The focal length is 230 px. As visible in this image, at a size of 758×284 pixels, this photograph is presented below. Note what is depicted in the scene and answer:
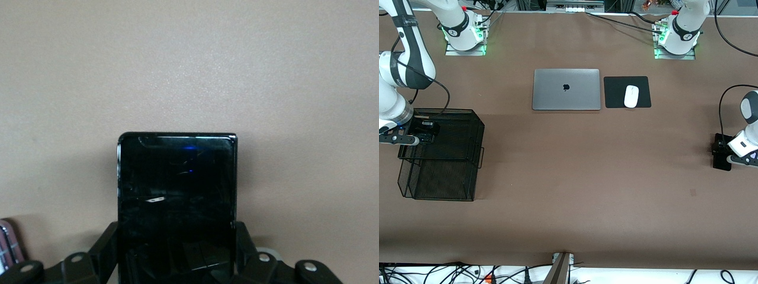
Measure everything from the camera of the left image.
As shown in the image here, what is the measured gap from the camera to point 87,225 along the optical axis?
149 mm

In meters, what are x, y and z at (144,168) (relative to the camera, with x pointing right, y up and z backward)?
(-0.027, -0.013, -0.133)

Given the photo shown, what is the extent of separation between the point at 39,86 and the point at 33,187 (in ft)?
0.211

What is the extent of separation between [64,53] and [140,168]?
85 mm

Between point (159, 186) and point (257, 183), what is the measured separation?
0.061 meters

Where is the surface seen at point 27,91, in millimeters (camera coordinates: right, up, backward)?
(-102, 33, -142)

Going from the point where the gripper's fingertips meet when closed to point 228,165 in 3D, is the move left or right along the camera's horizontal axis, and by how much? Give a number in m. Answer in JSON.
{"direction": "right", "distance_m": 0.032}

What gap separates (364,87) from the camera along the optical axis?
0.140 m

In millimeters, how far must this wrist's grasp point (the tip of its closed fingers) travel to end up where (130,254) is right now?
38

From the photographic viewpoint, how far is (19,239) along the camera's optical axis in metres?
0.150

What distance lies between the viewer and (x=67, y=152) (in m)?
0.145

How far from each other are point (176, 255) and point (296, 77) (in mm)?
129

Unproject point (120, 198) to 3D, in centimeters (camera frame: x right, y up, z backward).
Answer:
(-4.2, -3.2, -13.4)

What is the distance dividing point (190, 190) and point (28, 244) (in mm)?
115

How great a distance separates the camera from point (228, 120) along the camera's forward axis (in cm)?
14.3

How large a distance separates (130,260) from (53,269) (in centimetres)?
4.1

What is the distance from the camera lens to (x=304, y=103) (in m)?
0.141

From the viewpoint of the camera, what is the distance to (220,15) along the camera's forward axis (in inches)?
5.41

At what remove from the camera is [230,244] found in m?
0.134

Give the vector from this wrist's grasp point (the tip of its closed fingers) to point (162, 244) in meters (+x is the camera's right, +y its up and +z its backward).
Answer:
(-0.007, 0.003, 0.029)

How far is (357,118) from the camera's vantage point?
14.2cm
